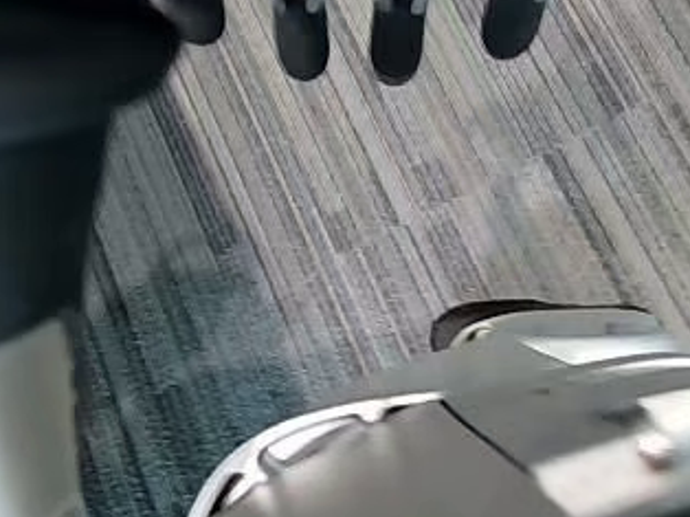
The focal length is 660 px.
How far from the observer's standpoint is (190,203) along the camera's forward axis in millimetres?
619

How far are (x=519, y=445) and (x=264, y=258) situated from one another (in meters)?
0.486

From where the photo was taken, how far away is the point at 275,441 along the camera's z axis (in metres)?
0.194

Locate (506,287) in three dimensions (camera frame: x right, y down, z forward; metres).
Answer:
(0.135, 0.024, 0.553)

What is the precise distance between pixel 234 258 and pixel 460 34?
284 mm

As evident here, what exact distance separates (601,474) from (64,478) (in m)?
0.083

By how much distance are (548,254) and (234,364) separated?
28.8 cm

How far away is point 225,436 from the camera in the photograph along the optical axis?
589 mm

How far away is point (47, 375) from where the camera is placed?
0.236 feet

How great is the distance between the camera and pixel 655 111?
53.6 centimetres

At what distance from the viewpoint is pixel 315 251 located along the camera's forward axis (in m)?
0.591

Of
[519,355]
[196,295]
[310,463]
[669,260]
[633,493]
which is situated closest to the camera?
[633,493]

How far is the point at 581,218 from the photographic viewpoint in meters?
0.543

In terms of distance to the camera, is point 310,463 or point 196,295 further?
point 196,295

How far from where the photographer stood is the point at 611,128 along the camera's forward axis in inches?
21.38

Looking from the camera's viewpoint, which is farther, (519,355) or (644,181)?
(644,181)

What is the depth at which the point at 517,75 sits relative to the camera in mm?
563

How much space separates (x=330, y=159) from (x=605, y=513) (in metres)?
0.511

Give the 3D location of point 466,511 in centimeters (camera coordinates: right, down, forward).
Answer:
(2.0, 4.2, 11.1)

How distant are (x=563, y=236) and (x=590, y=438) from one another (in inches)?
17.58

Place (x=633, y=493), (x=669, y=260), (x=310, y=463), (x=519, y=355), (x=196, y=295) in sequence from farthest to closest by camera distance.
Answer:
(x=196, y=295)
(x=669, y=260)
(x=519, y=355)
(x=310, y=463)
(x=633, y=493)

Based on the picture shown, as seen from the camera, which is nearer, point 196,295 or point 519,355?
point 519,355

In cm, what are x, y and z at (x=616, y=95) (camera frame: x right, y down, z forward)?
(22.6, -13.5, 54.4)
